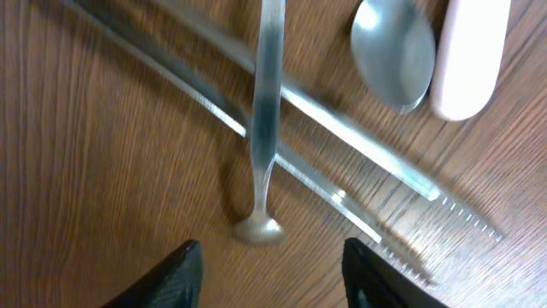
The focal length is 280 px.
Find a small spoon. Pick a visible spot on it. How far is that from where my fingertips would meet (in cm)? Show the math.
Where the fingertips would meet: at (271, 253), depth: about 9.5 cm
Small spoon: at (391, 33), depth: about 10.4 cm
Forward = object depth - fingertip depth = 10.4 - 9.5 = 0.9 cm
Right of the fingertips: about 4.5 cm
Down from the fingertips: about -7.9 cm
Straight-line distance = sqrt(forward^2 + right^2 + down^2) = sqrt(0.9^2 + 4.5^2 + (-7.9)^2) = 9.1 cm
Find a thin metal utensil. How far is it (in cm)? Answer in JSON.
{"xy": [259, 230], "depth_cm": 15.5}
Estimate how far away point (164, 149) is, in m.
0.138
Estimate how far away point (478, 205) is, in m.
0.135
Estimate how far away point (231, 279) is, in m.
0.174
